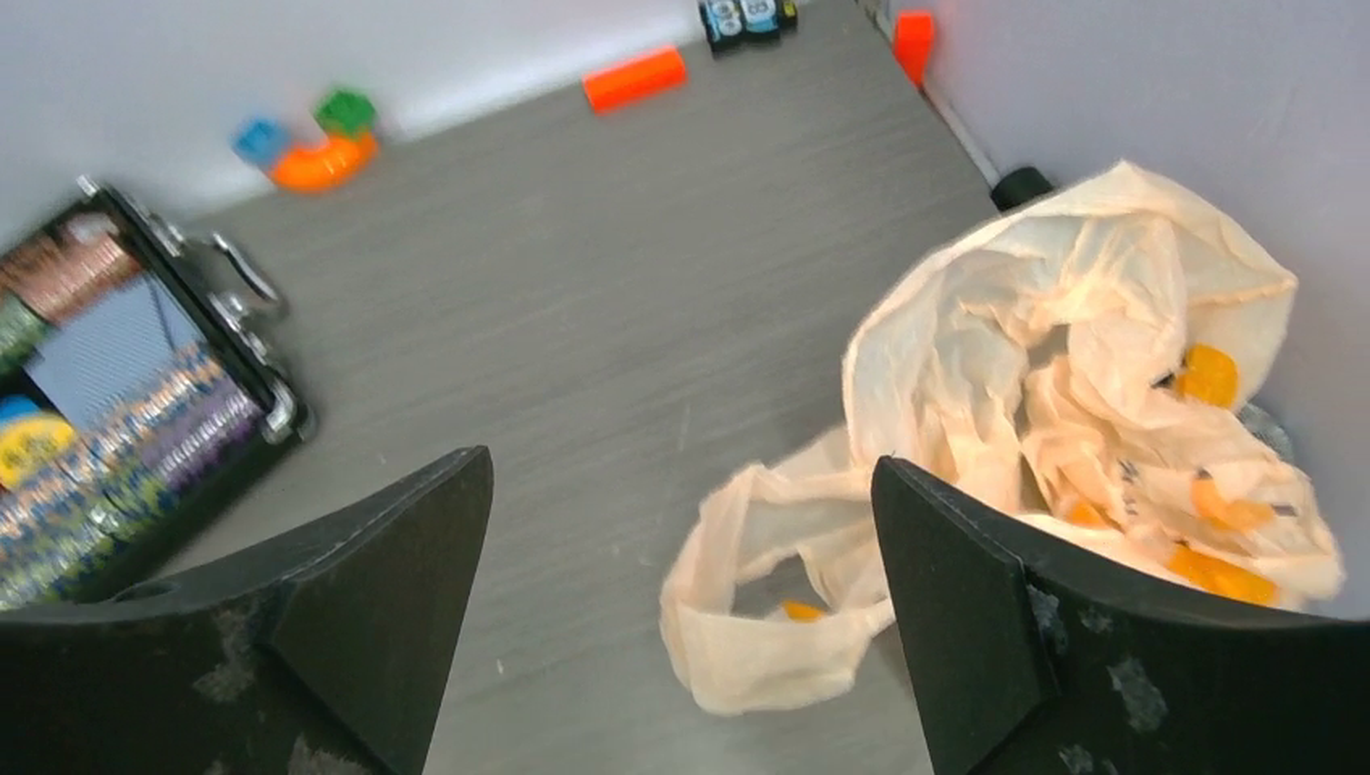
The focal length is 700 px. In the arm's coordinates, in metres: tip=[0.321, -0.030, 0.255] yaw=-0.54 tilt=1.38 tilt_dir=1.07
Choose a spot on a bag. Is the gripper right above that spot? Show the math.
Bag: at (154, 412)
Where the gripper would land: (763, 642)
Offset right in the picture ≈ -0.361 m
Offset up in the picture ≈ 0.129 m
Picture right, in the arm's axes = (cos(yaw), sin(yaw)) = (cos(-0.54), sin(-0.54)) = (0.858, -0.514)
Picture up, in the arm's axes = (-sin(yaw), cos(yaw)) = (0.514, 0.858)
Move = offset right · picture right + offset up · picture up = -0.361 · (0.858, -0.514) + 0.129 · (0.514, 0.858) = (-0.243, 0.296) m
Target = tip + move = (0.321, -0.030) + (-0.243, 0.296) = (0.078, 0.266) m
Distance to move = √((-0.243)² + 0.296²) = 0.383 m
Lined up (within 0.02 m)? 0.383 ≥ 0.02, so no
